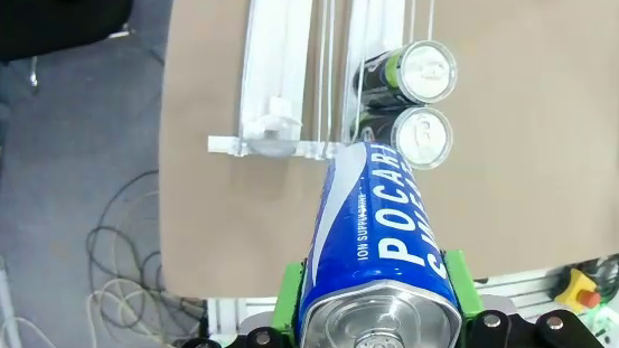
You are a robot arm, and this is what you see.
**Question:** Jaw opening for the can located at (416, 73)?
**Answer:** 5.0 centimeters.

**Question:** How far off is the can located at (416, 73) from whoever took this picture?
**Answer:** 33.9 centimeters.

